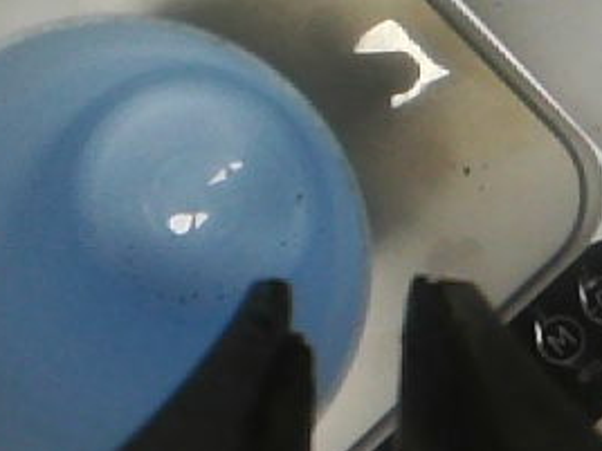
Work out whether pixel 243,171 or pixel 201,50 is the more distant one.
pixel 243,171
the camera and pixel 463,43 less than 10 centimeters apart?
No
Who is nearer to the camera, pixel 499,429 or pixel 180,79?
pixel 499,429
How far are pixel 243,171 and pixel 486,182 from each other (cm)? Leave out the unit.
5.6
